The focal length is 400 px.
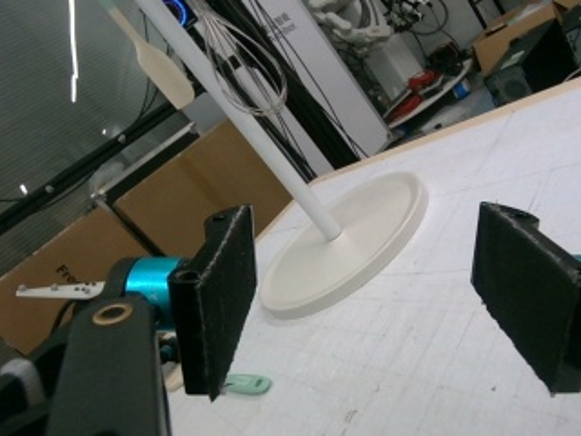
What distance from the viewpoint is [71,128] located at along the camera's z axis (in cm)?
253.3

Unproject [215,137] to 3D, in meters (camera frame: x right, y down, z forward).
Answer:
(-0.396, -0.432, 2.148)

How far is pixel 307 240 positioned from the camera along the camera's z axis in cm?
46.5

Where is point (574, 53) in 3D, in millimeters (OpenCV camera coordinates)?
(1107, -642, 1432)

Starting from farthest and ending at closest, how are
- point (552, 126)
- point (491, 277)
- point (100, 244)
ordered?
point (100, 244)
point (552, 126)
point (491, 277)

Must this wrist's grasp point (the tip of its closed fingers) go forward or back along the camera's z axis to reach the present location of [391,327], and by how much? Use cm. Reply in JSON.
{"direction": "forward", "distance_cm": 14.5}

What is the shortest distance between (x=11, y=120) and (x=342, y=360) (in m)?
2.751

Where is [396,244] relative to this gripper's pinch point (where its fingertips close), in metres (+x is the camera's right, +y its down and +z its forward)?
(0.071, 0.016, 0.214)

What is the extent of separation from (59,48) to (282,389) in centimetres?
289.7

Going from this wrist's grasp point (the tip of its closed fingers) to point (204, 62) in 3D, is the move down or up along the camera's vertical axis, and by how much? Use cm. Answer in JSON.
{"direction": "up", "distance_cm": 14.7}

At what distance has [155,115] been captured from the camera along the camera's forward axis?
1331 mm

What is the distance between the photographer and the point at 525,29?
219.5cm

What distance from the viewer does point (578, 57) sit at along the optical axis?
142.4cm

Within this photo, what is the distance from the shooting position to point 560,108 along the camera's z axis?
1.080 ft

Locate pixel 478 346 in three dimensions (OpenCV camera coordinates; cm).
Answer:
(9.7, 6.6, 19.6)

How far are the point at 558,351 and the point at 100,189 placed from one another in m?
2.289

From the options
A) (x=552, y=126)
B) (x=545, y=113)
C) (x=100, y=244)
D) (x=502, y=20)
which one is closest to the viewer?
(x=552, y=126)

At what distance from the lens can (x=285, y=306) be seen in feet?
1.199

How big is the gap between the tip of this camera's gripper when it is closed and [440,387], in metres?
0.127

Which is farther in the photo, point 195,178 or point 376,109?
point 376,109

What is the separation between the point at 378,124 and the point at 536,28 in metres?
1.220

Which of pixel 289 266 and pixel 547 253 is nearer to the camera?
pixel 547 253

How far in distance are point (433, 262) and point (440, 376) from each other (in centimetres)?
10.1

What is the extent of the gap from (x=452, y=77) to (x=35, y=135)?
2.772 meters

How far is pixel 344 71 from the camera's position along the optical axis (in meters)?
2.613

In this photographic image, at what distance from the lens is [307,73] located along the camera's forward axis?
2451 millimetres

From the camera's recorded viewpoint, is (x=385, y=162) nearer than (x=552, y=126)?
No
